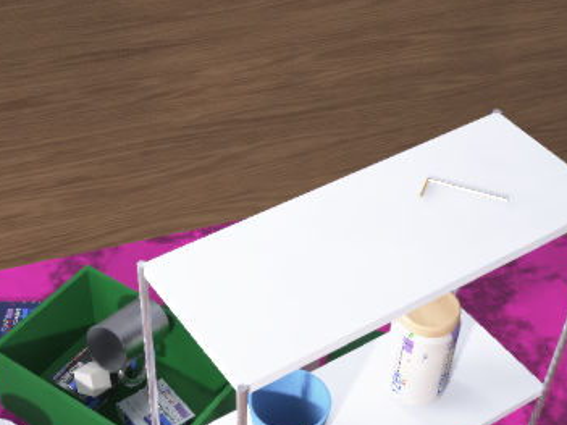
Q: distance between the box at 170,419 and the jar at 422,351?

0.47 m

Q: distance between the surface at 28,244 and the surface at 83,236?

0.15 m

Q: distance between the surface at 317,217 and the surface at 70,301?

0.64 m

Q: distance between the surface at 163,335 and the surface at 86,296?

0.17 m

What's the camera's distance to the jar at 422,351?

1.02 m

Which one is less deep in the scene, the box at 170,419 or the surface at 83,236?

the box at 170,419

the depth at the surface at 86,296?

1.46 m

How much more depth does the surface at 163,335 have than the surface at 453,341?

0.33 m

